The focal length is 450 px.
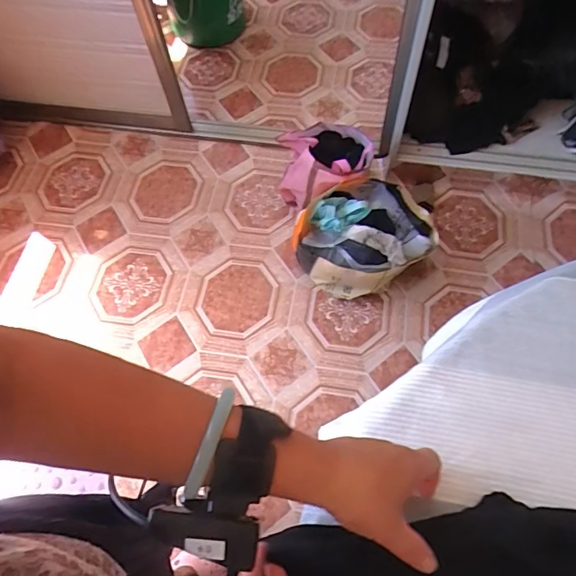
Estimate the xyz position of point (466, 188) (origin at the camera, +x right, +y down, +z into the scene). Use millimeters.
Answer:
(547, -305, 1384)

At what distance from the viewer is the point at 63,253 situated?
137.8 cm

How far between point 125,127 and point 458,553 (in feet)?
5.004

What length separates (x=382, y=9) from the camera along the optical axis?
1.829 m

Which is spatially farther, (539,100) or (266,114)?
(266,114)

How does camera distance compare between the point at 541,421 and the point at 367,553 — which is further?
the point at 541,421

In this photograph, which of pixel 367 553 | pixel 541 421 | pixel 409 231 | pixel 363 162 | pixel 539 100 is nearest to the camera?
pixel 367 553

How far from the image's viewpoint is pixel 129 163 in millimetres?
1463

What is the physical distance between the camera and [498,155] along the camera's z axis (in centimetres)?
135.8

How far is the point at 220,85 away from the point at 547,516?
163.5 cm

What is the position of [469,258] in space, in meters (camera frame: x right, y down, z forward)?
(0.524, -0.085, 1.301)

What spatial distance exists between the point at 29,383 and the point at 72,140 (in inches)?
60.43

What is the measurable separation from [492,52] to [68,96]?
135.8cm

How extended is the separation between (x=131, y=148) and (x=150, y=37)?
0.450 meters

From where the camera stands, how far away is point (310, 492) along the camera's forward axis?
281mm

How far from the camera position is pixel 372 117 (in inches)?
62.11

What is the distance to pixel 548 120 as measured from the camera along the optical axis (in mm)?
1373

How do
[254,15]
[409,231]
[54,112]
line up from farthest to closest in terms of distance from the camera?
[254,15] → [54,112] → [409,231]

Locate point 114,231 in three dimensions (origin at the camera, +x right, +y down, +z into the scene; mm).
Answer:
(-535, -174, 1392)

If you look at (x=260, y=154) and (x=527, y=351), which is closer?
(x=527, y=351)

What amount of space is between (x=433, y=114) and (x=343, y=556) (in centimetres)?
130.2

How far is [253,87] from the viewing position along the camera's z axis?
1.547 m

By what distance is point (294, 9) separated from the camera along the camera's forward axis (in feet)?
5.745
